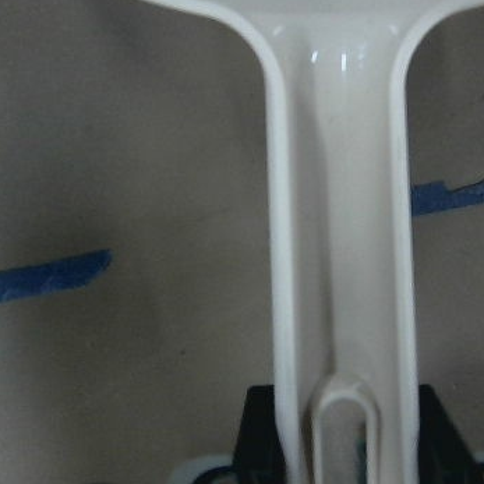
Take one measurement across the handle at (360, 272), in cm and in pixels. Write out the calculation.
True size ≈ 3.1 cm
Edge pixels: (273, 273), (411, 272)
Size in pixels = √((411 - 273)² + (273 - 272)²) = 138 px
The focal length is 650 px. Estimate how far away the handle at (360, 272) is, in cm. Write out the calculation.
Depth = focal length · true size / size in pixels = 650 · 3.1 / 138 = 14.6 cm
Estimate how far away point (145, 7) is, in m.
0.20
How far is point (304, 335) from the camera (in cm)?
14.6
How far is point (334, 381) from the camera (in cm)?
14.5
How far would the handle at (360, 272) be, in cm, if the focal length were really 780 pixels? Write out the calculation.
Depth = focal length · true size / size in pixels = 780 · 3.1 / 138 = 17.5 cm
